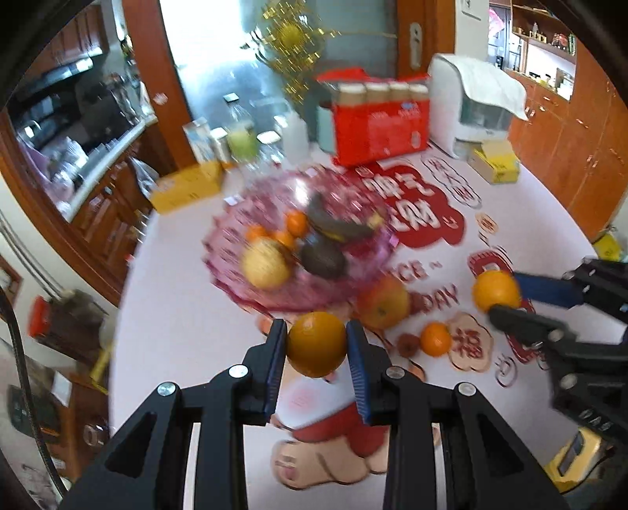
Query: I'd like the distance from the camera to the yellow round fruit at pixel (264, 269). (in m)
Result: 0.297 m
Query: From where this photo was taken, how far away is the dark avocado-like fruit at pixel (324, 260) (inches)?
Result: 12.5 in
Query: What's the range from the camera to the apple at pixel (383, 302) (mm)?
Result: 269 mm
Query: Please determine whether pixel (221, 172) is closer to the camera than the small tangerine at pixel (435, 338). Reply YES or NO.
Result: NO
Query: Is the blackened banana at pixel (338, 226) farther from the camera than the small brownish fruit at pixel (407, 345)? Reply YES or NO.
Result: YES
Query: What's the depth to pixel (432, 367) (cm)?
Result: 26.4 cm
